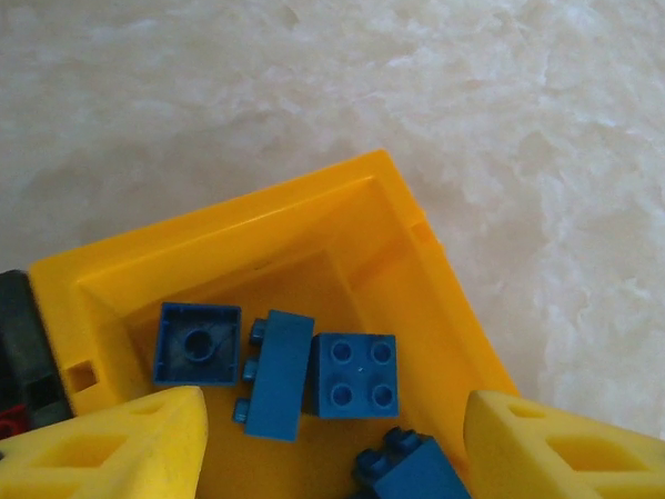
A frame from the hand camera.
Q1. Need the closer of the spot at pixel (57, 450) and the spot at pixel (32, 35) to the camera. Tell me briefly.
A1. That's the spot at pixel (57, 450).

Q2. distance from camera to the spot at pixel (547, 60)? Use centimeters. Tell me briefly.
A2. About 31.0 centimetres from the camera.

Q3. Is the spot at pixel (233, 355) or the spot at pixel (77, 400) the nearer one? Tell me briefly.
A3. The spot at pixel (77, 400) is nearer.

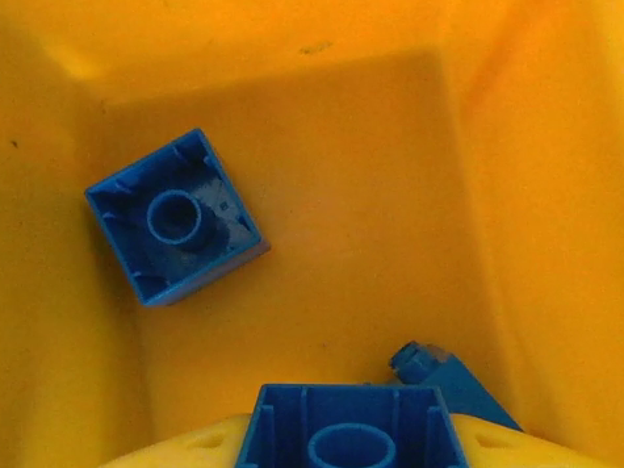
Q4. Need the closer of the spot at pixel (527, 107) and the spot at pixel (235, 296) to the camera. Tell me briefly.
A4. That's the spot at pixel (527, 107).

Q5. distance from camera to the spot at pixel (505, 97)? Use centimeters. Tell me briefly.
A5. About 11.7 centimetres from the camera.

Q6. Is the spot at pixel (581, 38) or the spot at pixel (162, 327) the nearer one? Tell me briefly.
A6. The spot at pixel (581, 38) is nearer.

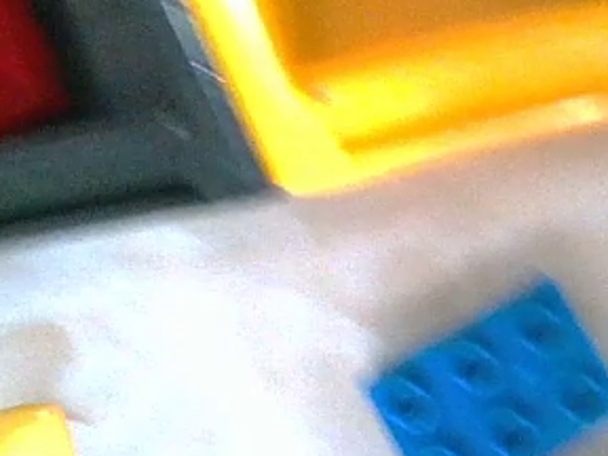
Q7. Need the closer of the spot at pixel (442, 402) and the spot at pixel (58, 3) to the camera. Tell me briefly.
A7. That's the spot at pixel (442, 402).

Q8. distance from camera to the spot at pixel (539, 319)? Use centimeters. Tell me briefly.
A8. About 17.9 centimetres from the camera.

